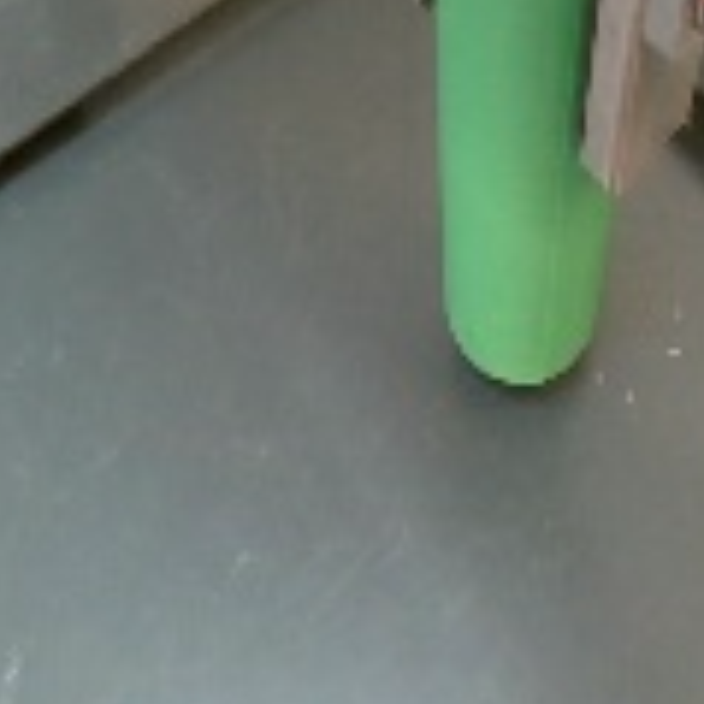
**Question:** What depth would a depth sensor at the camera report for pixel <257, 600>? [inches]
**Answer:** 7.4 inches

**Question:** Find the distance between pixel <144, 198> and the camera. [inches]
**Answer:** 9.2 inches

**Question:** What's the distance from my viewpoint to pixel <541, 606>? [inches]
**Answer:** 7.0 inches

